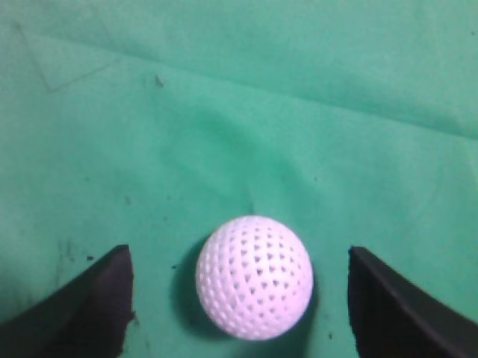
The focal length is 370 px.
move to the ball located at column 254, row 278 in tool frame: Right 0.5 cm, down 0.6 cm, back 1.1 cm.
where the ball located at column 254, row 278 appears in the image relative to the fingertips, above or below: Below.
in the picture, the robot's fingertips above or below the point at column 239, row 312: Above.
